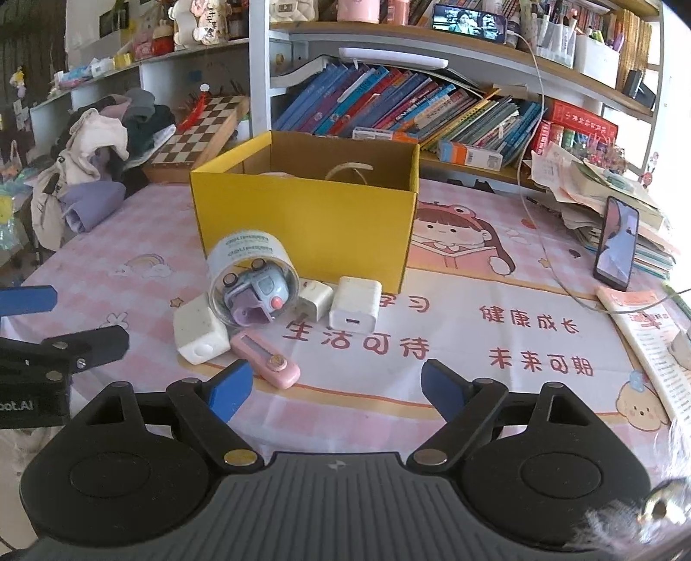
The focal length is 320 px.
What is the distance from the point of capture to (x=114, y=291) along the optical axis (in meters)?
0.328

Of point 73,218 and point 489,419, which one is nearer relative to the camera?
point 489,419

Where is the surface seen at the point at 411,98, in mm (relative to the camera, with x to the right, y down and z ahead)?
(171, -419, 614)

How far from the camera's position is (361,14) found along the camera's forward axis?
17.98 inches

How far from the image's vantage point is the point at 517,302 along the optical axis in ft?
1.109

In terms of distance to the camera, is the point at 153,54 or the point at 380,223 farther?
the point at 153,54

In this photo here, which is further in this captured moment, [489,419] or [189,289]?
[189,289]

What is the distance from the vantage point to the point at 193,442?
0.061 metres

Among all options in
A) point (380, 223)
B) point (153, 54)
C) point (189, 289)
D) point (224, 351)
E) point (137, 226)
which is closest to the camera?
point (224, 351)

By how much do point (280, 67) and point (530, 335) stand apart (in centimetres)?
79.9

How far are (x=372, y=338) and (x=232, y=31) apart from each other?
0.777 meters

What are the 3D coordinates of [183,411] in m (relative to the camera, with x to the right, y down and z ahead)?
(-0.037, 0.030, 0.069)

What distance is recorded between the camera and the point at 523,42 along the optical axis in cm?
42.1

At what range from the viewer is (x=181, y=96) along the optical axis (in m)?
0.834

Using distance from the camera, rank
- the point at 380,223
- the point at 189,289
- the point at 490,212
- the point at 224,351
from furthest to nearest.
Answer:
the point at 490,212 > the point at 189,289 > the point at 380,223 > the point at 224,351

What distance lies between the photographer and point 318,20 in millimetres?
518

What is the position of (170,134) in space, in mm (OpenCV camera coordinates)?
(-372, -347, 608)

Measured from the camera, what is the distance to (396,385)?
0.253 m

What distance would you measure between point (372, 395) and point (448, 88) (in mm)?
652

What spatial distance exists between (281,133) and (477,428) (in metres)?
0.494

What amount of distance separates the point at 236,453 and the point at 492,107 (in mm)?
774

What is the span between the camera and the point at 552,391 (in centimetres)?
7.4

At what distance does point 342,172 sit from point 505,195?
39.8cm
